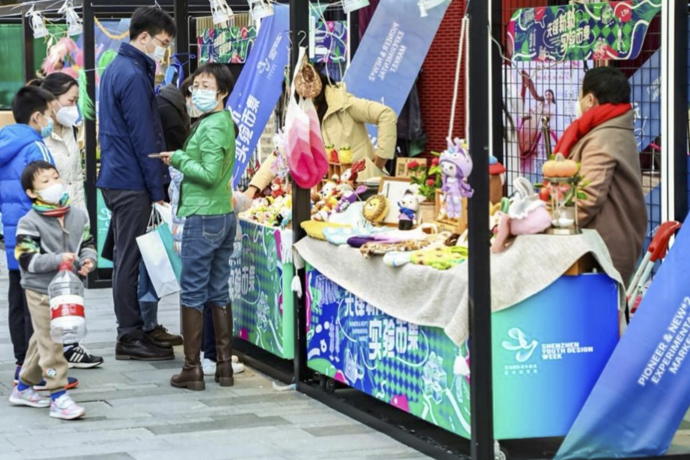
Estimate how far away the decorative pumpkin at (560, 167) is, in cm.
610.5
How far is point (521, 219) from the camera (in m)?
6.023
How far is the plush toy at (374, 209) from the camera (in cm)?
720.7
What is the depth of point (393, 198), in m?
7.242
